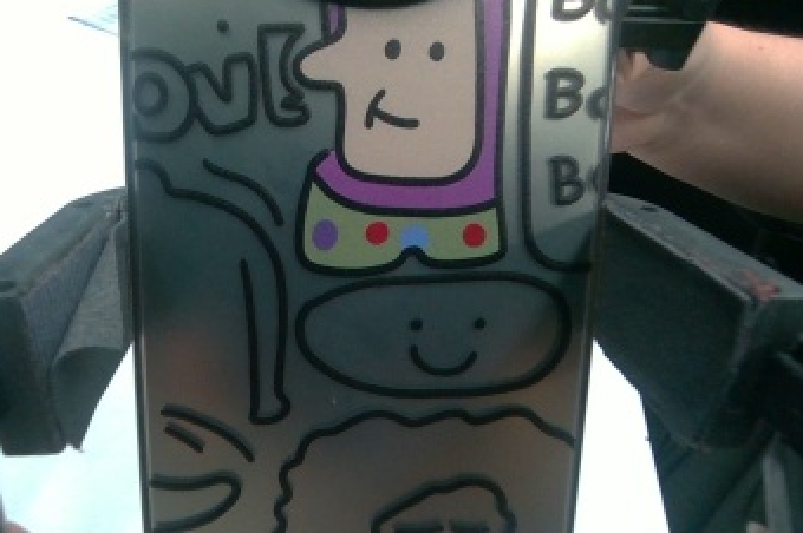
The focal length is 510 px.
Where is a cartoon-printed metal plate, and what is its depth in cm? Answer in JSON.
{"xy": [364, 137], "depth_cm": 7.2}
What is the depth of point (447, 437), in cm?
8.2
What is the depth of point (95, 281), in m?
0.075
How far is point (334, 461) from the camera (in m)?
0.083
